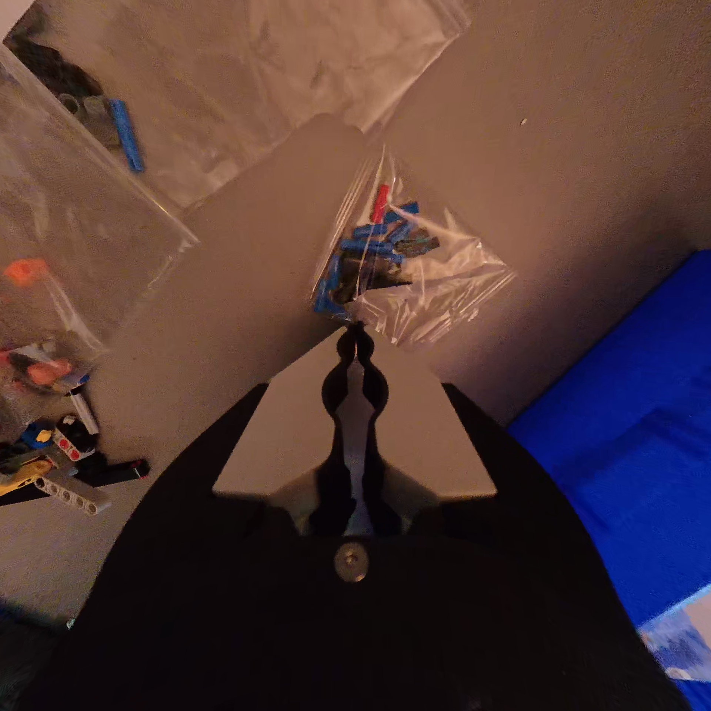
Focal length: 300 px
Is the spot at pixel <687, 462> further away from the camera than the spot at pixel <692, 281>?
No

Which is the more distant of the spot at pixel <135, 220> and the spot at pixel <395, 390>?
The spot at pixel <135, 220>

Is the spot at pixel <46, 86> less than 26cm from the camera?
Yes

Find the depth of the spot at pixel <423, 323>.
15.7cm

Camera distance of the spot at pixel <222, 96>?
12.0cm

